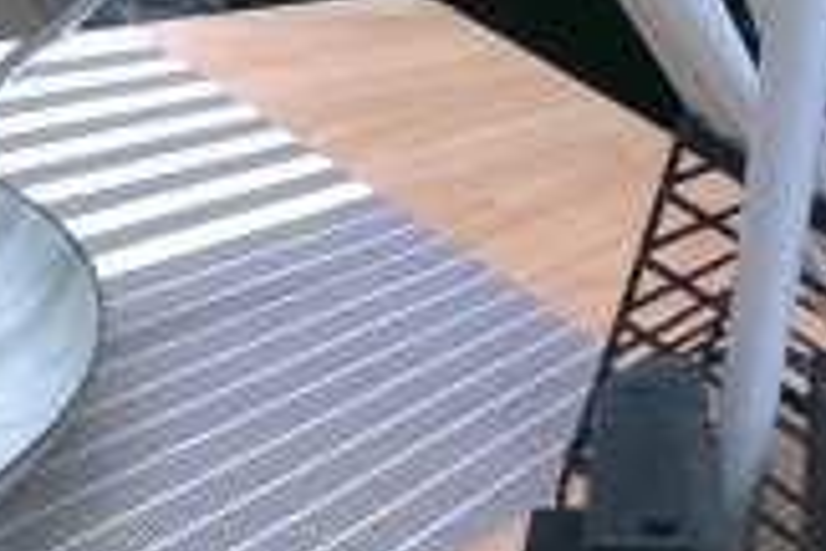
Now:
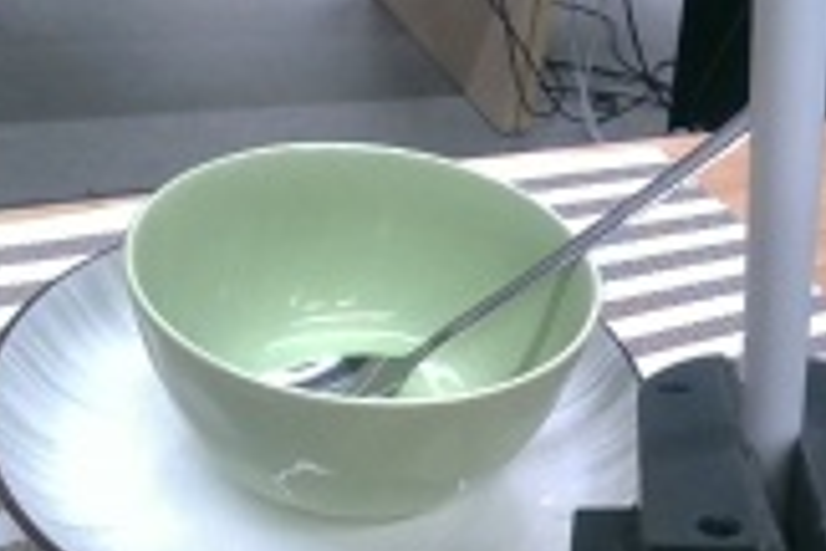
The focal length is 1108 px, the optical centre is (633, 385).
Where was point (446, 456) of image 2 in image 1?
out of view
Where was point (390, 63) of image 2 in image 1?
out of view
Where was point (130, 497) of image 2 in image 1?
out of view
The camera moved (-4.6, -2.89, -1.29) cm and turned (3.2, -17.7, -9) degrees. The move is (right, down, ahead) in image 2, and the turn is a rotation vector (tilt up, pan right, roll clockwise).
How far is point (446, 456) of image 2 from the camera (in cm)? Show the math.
In image 1: out of view, so can't triangulate
Depth ~ 27.1 cm
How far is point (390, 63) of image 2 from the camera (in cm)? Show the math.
In image 1: out of view, so can't triangulate
Depth ~ 178.5 cm
